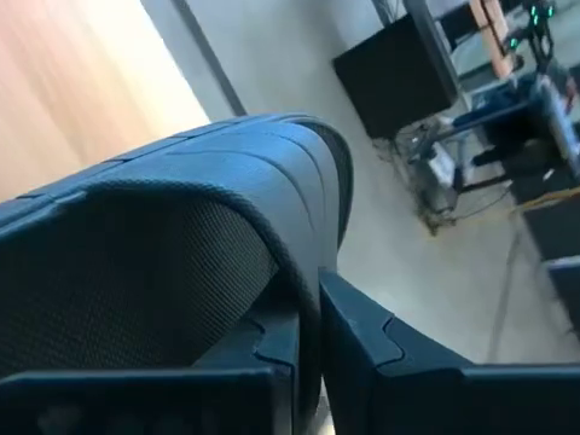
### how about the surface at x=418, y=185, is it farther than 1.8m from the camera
Yes.

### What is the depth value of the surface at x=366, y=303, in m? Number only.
0.08

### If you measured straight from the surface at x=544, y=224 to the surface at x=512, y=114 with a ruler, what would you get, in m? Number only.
2.71

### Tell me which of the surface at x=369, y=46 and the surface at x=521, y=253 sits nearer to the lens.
surface at x=369, y=46

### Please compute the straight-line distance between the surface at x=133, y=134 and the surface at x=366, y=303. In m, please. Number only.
0.25

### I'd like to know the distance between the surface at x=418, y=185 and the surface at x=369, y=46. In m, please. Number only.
1.22

